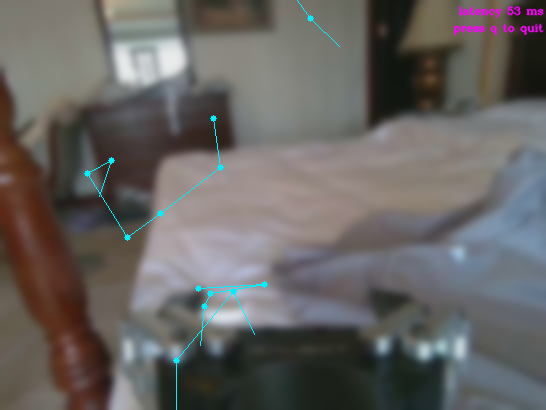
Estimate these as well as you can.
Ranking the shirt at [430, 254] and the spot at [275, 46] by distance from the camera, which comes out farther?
The spot at [275, 46]
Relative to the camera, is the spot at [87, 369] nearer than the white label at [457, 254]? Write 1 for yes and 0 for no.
0
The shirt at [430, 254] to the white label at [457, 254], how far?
36 millimetres
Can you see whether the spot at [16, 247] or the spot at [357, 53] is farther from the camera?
The spot at [357, 53]
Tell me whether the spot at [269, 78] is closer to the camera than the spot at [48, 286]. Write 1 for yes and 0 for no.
0
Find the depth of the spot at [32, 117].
3122 millimetres
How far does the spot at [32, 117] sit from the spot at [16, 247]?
3197 millimetres
